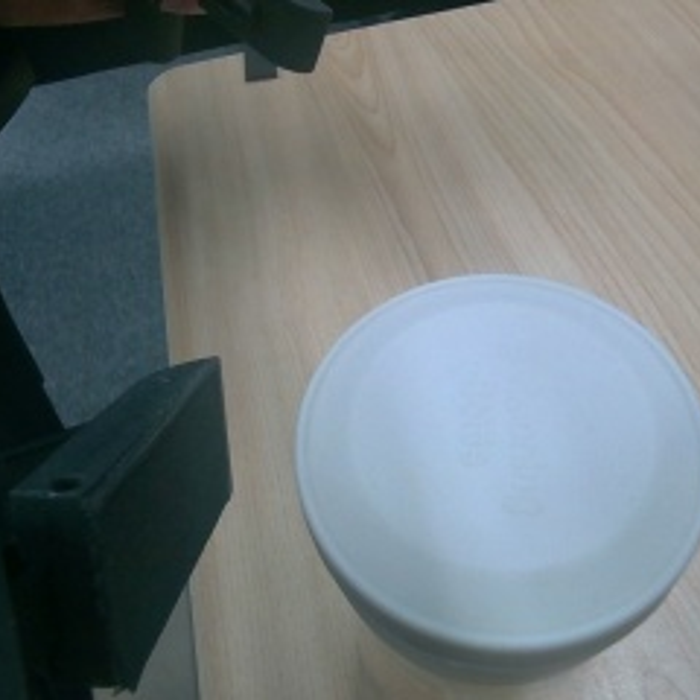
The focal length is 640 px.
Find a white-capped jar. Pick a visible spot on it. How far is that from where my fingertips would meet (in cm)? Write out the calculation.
Where the fingertips would meet: pixel (469, 388), depth ≈ 11.2 cm
White-capped jar: pixel (503, 471), depth ≈ 9.2 cm
Forward = object depth − fingertip depth = 9.2 − 11.2 = -2.0 cm
Right of the fingertips ≈ 0.3 cm
Down from the fingertips ≈ 1.1 cm
Distance = √(forward² + right² + down²) = √((-2.0)² + 0.3² + 1.1²) = 2.3 cm
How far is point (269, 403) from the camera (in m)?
0.26
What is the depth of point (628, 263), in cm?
29.3
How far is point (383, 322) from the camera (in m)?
0.11
